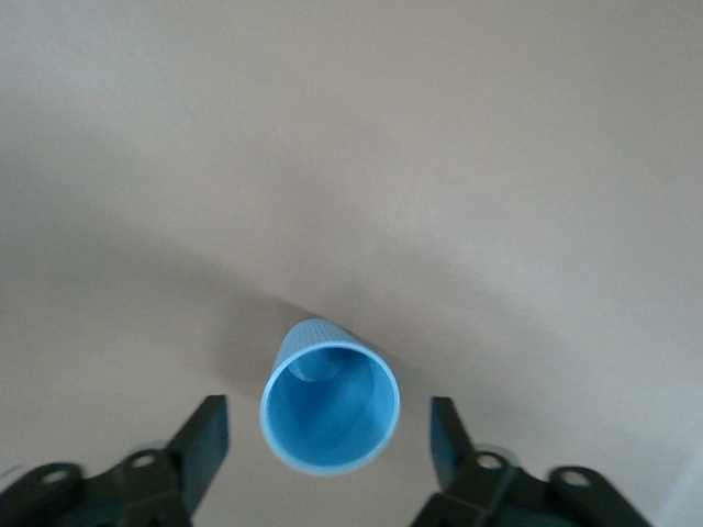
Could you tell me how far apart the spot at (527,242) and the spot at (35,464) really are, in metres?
0.418 m.
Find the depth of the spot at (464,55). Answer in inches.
12.8 in.
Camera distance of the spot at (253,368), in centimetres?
33.1 cm.
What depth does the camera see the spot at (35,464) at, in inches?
12.3 in.
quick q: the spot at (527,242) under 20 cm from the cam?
No.
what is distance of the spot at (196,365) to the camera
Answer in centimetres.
32.3 cm.
